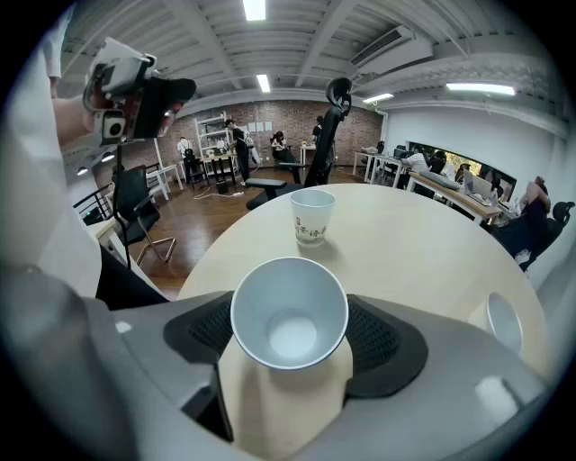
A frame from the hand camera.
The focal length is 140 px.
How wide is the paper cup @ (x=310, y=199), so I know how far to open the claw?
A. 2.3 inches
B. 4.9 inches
A
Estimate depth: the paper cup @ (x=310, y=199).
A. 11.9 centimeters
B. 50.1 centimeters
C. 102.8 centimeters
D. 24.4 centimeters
D
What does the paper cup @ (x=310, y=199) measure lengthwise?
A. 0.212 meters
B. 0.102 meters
B
